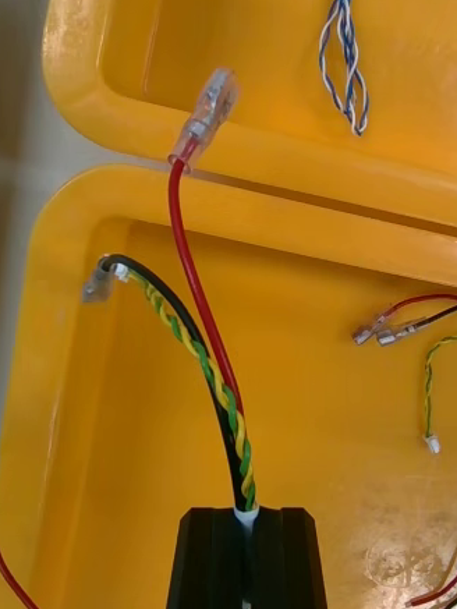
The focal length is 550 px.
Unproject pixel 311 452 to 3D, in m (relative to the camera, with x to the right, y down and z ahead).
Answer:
(0.037, 0.064, 0.247)

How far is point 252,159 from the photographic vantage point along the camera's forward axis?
0.153 metres

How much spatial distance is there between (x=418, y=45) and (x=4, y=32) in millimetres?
160

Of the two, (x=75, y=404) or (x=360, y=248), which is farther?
(x=75, y=404)

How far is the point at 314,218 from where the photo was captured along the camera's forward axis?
15.8 cm

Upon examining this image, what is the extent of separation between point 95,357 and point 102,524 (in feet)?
0.262

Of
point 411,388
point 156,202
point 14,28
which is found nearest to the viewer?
point 156,202

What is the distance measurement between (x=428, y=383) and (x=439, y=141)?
0.341ft

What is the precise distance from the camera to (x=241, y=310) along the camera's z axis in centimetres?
23.0

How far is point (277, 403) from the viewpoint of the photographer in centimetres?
24.1

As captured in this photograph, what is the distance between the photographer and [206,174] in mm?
158

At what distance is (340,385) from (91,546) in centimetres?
13.2

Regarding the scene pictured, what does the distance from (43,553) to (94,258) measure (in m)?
0.104

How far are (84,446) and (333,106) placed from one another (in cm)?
17.4

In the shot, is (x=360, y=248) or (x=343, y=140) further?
(x=343, y=140)

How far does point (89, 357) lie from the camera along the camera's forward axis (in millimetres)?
219

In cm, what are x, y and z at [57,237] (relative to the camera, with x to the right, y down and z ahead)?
(-4.8, -1.9, 15.6)

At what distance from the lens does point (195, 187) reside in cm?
15.4

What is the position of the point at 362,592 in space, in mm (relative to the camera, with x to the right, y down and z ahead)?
(63, 135, 266)

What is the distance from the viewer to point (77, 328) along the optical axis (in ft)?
0.544

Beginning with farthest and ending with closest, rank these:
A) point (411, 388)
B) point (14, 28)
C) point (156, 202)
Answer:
point (411, 388) → point (14, 28) → point (156, 202)

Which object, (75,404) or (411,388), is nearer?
(75,404)

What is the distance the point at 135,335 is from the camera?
231 millimetres
